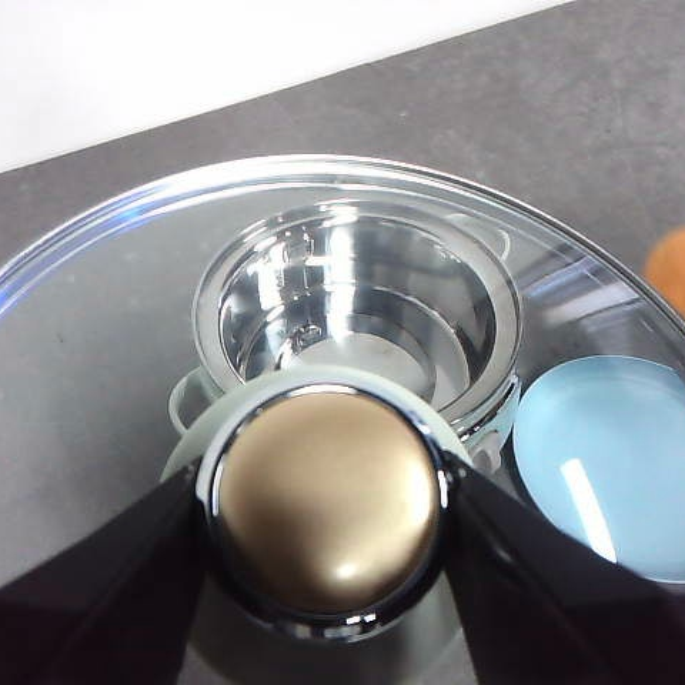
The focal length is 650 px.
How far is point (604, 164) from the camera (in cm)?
77.8
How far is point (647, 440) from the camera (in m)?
0.540
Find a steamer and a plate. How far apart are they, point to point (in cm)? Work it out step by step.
Steamer: at (357, 306), depth ≈ 58.2 cm
Plate: at (628, 463), depth ≈ 52.9 cm
Gap in the image plane ≈ 25.4 cm
Depth gap = 58.2 - 52.9 = 5.3 cm
Straight-line distance = sqrt(gap in the image plane^2 + depth gap^2) = sqrt(25.4^2 + 5.3^2) = 25.9 cm
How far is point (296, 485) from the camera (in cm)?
10.3
